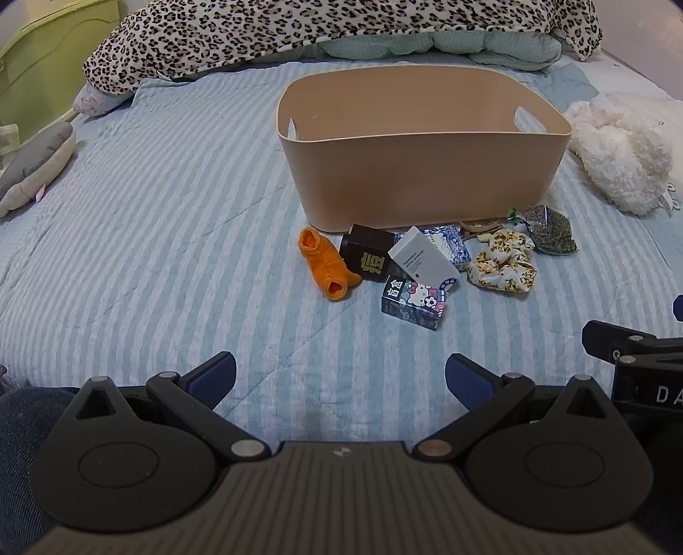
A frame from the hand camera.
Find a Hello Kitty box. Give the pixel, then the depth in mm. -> (416,303), 244 mm
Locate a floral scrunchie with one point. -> (503,262)
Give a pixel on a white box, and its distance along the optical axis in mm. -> (422,261), 248 mm
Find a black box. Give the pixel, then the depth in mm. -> (367,256), 269 mm
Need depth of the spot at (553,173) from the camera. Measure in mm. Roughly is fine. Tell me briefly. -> 262 mm from the camera.
